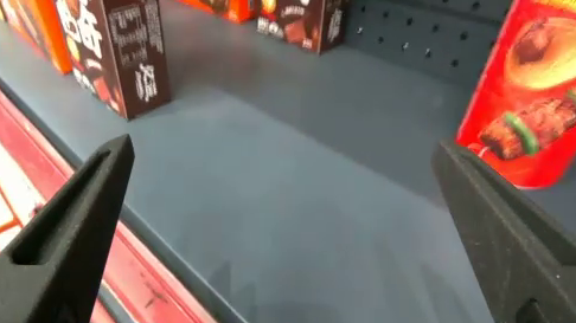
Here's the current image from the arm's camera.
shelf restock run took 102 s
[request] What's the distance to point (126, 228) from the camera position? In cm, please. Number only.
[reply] 20.8
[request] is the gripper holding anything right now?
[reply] No, there is nothing between the fingers.
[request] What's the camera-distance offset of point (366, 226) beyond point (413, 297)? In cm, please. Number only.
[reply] 3.4
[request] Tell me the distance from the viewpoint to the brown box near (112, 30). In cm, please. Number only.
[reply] 26.2
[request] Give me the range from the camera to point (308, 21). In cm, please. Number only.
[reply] 39.3
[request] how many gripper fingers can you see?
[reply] Two gripper fingers are visible.
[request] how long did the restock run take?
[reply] 102 s
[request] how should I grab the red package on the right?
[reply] Grip it gently by its sides so the packaging doesn't get crushed or torn.
